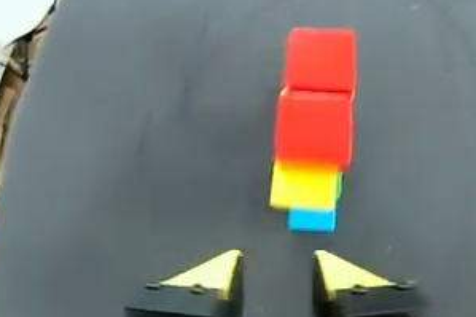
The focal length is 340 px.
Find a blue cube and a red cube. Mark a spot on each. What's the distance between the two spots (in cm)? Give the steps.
Blue cube: pixel (304, 220), depth ≈ 21.3 cm
Red cube: pixel (319, 53), depth ≈ 14.9 cm
Difference in the image plane ≈ 9.4 cm
Depth difference = 21.3 − 14.9 = 6.4 cm
Straight-line distance = √(difference in the image plane² + depth difference²) = √(9.4² + 6.4²) = 11.4 cm
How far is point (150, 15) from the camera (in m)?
0.313
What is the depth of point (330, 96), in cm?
14.4
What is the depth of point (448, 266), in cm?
21.8
